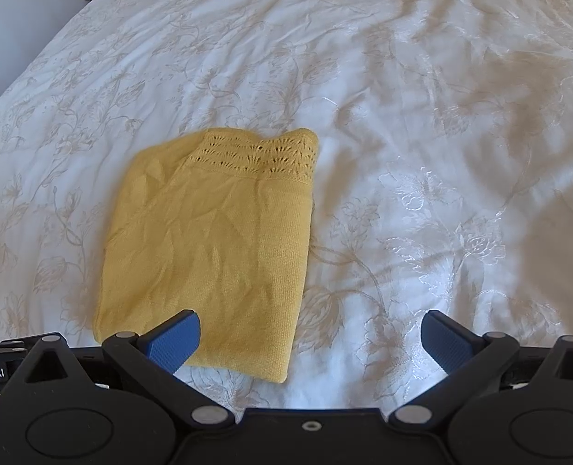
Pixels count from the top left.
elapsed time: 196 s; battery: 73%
distance from camera to the white floral bedspread located at 448,116? I need it in centimetres.
=> 35.3
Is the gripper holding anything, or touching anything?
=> It isn't holding anything; I can't tell if it's touching the fabric.
I'd like to know the distance between the spot at pixel 351,66 and the spot at pixel 395,369. I need it in centimetres.
=> 38.5
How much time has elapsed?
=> 196 s
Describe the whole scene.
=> A mustard-yellow knit item, with a band of openwork pattern along its top edge, lies on a wrinkled white fabric with a floral pattern. Two dark gripper fingers with blue tips reach in from the bottom of the view, open and apart.
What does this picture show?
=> It shows a yellow knit item lying on a pale, floral-patterned fabric, with an open black and blue gripper at the bottom.
